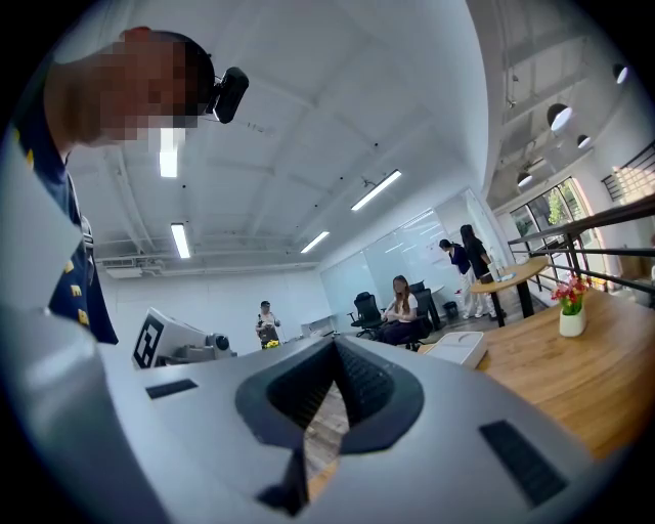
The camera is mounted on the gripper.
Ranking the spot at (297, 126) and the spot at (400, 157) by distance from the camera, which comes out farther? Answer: The spot at (400, 157).
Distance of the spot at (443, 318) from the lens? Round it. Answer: 2.8 meters.
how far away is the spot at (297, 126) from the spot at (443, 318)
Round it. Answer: 4.6 meters.
